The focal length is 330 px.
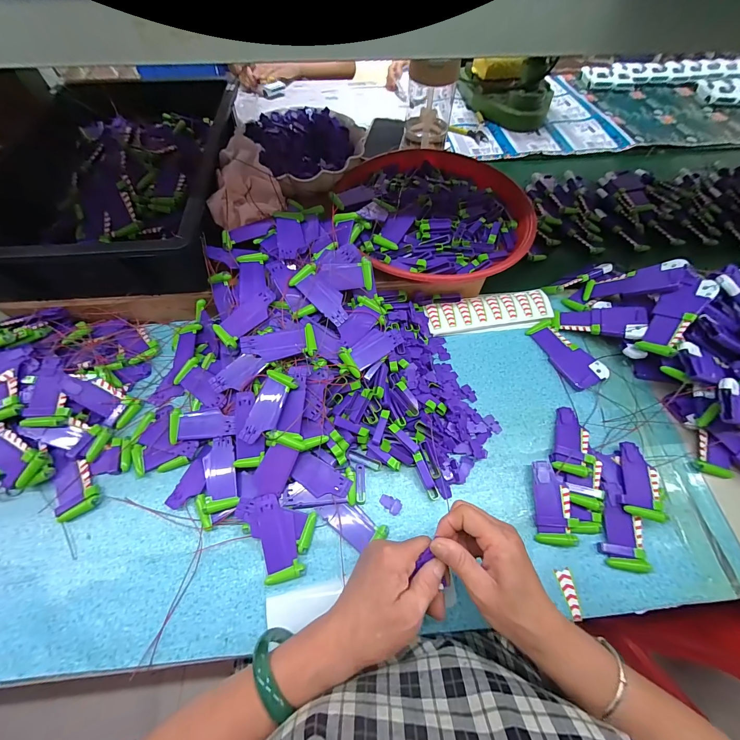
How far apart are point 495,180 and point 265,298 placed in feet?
1.458

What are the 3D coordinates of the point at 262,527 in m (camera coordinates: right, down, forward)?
(-0.119, 0.175, 0.365)

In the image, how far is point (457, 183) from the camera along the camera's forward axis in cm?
56.3

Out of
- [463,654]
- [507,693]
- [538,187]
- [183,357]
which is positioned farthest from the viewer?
[538,187]

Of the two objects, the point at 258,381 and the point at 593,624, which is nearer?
the point at 258,381

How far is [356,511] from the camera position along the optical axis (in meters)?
0.384

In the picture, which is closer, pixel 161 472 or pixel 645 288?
pixel 161 472

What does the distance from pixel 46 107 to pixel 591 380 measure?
94.2 cm

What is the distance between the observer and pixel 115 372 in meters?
0.449

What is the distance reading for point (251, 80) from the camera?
87.8 cm

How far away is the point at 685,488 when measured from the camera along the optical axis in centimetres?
40.6

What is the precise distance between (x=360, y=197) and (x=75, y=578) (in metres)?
0.610

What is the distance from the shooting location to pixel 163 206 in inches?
20.04

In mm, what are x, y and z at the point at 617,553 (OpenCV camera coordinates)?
(275, 204, 364)

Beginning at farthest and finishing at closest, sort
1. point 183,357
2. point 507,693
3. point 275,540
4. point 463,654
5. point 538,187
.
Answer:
1. point 538,187
2. point 183,357
3. point 275,540
4. point 463,654
5. point 507,693

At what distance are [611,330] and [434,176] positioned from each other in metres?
0.388

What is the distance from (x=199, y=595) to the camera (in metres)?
0.351

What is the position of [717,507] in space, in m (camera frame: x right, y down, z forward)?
(0.417, 0.165, 0.393)

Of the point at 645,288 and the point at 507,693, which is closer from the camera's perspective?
the point at 507,693

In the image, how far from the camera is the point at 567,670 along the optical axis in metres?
0.245

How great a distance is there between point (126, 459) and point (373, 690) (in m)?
0.369

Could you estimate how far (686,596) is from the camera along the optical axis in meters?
0.354

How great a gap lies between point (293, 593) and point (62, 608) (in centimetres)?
23.9
